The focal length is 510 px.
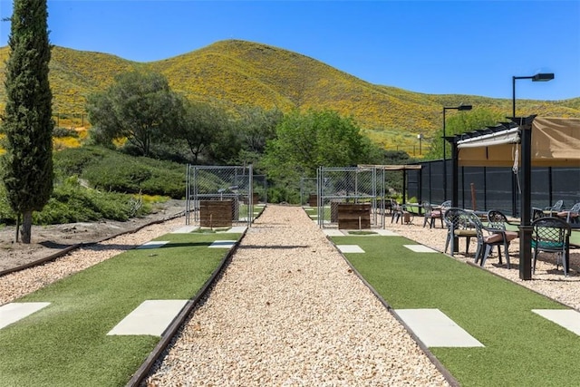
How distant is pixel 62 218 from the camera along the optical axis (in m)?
14.2

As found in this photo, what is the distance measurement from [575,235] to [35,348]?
1262 centimetres

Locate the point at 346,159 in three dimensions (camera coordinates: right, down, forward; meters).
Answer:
(3.56, -2.16, 32.31)

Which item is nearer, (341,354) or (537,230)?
(341,354)

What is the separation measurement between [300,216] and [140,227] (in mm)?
7653

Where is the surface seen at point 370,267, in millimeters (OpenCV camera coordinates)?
(1306, 1210, 8375)

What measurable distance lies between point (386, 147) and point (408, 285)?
52.3 m

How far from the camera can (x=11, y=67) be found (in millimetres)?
10492

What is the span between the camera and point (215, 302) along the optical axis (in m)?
6.11

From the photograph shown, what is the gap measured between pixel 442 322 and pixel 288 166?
29922 millimetres

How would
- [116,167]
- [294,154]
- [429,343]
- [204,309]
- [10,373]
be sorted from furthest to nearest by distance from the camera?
[294,154] > [116,167] > [204,309] > [429,343] > [10,373]

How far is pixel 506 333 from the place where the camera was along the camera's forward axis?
466 centimetres

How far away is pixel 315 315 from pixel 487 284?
2819 mm

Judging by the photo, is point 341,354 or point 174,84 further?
point 174,84

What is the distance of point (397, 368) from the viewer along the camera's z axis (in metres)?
3.88

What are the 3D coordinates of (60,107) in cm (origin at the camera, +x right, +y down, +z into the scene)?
(-2446, -917, 5475)

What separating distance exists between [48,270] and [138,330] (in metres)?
4.30

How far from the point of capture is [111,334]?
15.0 ft

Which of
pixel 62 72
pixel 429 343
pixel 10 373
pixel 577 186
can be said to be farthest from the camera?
pixel 62 72

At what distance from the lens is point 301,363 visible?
3996 mm

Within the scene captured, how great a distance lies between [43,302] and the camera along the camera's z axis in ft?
19.6

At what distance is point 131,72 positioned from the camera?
4400 centimetres

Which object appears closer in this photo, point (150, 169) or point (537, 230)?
point (537, 230)
